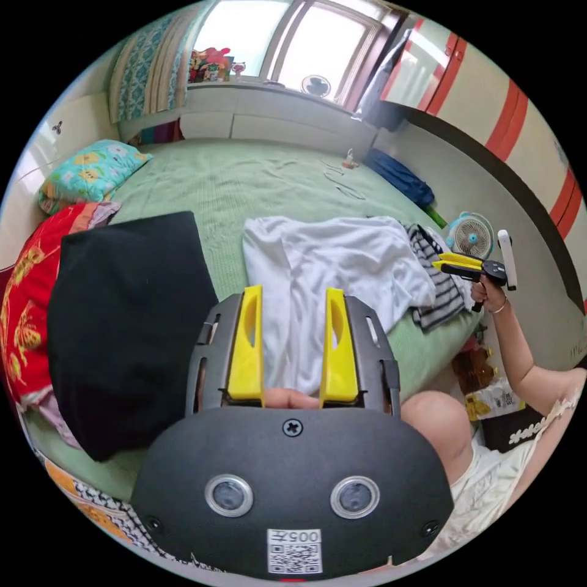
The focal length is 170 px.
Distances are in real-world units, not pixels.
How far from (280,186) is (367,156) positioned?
1591 mm

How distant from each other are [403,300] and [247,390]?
48.5cm

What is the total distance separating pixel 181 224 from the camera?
0.305 metres

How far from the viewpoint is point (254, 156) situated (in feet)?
2.654

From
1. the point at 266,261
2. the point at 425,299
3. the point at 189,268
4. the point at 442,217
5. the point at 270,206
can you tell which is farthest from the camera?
the point at 442,217

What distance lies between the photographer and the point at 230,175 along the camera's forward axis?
1.961 ft

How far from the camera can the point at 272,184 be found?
62.5cm

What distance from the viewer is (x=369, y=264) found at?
1.508 feet

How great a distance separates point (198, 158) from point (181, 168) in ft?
0.546

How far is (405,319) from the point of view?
429 millimetres

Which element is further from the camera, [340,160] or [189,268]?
[340,160]

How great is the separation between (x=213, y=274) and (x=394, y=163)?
193.5 centimetres

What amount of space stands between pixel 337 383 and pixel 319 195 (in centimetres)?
77.3

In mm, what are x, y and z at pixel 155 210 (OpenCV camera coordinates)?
(-463, -284, 409)

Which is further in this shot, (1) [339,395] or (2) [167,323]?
(2) [167,323]

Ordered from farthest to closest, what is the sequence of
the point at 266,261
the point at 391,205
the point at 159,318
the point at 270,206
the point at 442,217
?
the point at 442,217, the point at 391,205, the point at 270,206, the point at 266,261, the point at 159,318

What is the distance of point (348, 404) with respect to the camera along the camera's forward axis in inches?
2.46

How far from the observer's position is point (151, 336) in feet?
0.566

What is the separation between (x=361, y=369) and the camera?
0.071 m

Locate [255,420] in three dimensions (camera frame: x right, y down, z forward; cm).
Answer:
(-1.3, 4.1, 4.7)

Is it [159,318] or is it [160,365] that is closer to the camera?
[160,365]

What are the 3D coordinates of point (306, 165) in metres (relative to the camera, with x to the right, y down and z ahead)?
(0.065, -0.840, 0.916)

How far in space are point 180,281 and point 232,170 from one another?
0.697m
